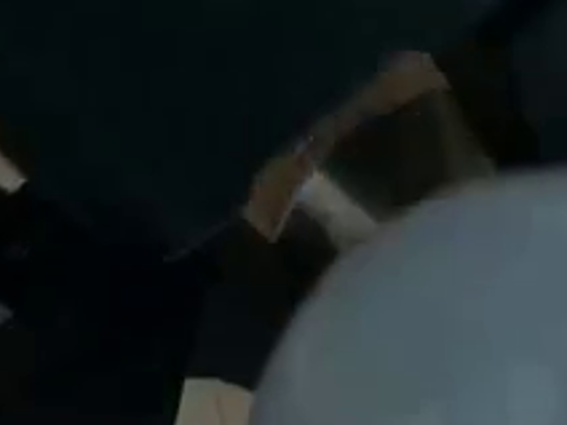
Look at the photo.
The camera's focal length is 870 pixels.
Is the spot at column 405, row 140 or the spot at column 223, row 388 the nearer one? Pretty sure it's the spot at column 405, row 140.
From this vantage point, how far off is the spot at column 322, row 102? Close to 7.3 cm.
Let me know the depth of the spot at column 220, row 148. It's roughly 7.3 cm from the lens.
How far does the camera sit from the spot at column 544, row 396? 6.5 cm.
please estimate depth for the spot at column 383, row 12 Around 7.0 cm.
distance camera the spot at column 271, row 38 It's roughly 7.0 cm from the lens.
